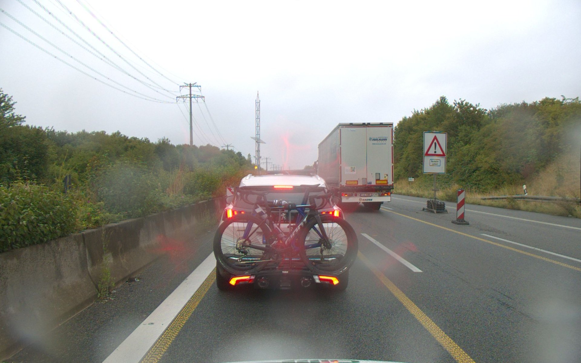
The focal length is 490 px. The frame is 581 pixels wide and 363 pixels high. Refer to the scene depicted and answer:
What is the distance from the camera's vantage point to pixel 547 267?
877cm

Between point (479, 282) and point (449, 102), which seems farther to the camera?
point (449, 102)

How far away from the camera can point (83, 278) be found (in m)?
6.01

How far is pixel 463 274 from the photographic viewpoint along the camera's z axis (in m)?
8.07

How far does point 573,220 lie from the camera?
18.9 meters

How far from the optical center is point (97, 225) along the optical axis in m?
6.79

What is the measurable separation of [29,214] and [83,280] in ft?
4.34

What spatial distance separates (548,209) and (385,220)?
9929 millimetres

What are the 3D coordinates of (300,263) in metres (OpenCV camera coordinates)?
(0.05, 0.91, 5.48)

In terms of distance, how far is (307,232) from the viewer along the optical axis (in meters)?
5.66

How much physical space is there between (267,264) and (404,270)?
3732 mm

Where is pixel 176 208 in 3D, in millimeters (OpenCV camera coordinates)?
(-2819, 679, 11576)

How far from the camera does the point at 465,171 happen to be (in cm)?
4681

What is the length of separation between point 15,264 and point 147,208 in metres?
4.27

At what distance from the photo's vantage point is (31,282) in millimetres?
4834

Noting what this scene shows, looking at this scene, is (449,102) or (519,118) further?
(449,102)

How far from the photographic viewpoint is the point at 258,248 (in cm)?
597

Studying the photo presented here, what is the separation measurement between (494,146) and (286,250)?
40836mm

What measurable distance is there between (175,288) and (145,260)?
1615mm

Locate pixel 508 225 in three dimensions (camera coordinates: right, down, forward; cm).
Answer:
(744, 155, 1707)

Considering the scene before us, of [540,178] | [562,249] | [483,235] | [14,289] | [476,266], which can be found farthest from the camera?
[540,178]

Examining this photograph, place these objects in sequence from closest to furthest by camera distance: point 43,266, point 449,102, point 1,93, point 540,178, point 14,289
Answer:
point 14,289 < point 43,266 < point 540,178 < point 1,93 < point 449,102

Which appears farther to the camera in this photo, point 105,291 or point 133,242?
point 133,242
